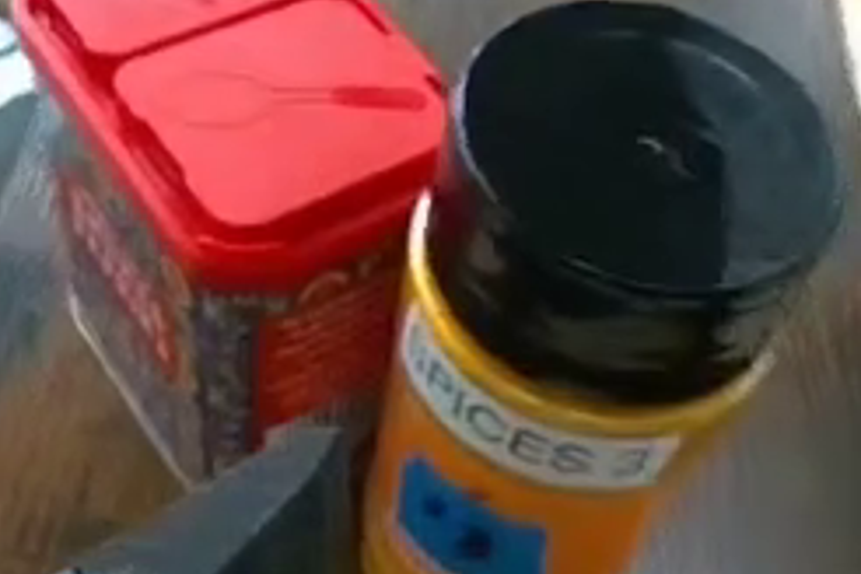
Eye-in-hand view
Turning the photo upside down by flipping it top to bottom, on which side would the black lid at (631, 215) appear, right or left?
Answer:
right
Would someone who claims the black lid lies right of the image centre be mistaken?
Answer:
no
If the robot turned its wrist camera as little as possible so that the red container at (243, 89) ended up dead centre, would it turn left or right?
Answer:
left
